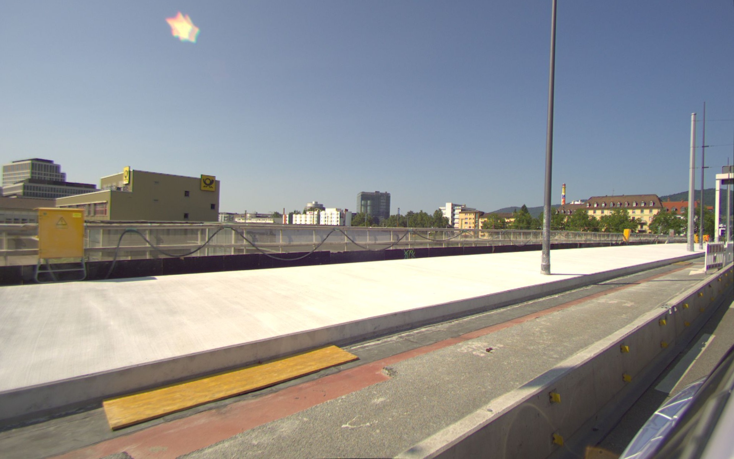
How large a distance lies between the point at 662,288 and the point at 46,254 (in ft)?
46.5

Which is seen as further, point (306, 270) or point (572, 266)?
point (572, 266)

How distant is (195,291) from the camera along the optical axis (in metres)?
6.87

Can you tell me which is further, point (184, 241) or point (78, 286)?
point (184, 241)

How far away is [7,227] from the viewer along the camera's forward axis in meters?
7.35

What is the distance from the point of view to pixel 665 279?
1126cm

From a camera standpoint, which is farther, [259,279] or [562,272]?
[562,272]

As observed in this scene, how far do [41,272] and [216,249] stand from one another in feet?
11.6

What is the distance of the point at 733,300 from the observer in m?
7.93

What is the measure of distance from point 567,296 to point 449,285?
292 centimetres

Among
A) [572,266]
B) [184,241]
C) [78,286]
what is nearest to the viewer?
[78,286]

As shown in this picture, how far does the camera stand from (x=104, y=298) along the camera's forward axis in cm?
610

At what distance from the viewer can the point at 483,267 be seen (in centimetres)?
1164

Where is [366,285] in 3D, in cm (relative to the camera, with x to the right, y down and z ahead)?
(9, 122, 803)

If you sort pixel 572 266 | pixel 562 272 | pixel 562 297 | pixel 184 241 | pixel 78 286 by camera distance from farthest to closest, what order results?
1. pixel 572 266
2. pixel 562 272
3. pixel 184 241
4. pixel 562 297
5. pixel 78 286

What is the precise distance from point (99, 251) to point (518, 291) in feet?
30.3

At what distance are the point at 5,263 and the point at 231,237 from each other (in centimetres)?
447

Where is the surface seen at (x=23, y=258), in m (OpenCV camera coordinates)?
(-6.73, 0.65, 7.56)

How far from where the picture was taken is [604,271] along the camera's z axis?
11.9m

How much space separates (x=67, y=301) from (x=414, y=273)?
23.7 ft

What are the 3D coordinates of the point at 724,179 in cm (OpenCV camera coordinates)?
(3928, -472, 4114)

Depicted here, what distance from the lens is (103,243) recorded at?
838 cm

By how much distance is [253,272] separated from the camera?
369 inches
